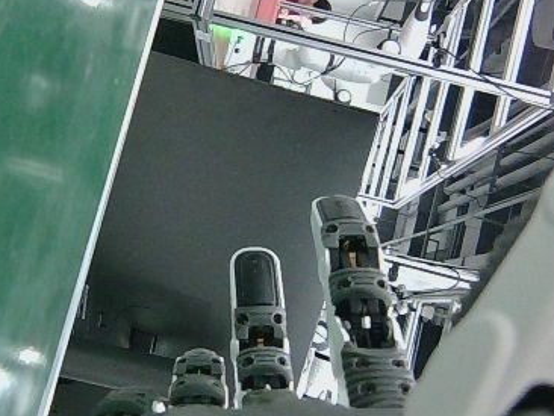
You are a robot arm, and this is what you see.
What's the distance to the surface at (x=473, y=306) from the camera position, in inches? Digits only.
3.1
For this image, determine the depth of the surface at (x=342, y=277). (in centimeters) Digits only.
20.2
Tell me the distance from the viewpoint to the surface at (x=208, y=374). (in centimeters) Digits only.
21.5
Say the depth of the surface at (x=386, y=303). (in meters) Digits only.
0.201
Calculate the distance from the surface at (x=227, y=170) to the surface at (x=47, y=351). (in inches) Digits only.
13.9
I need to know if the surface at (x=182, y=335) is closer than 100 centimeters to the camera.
Yes
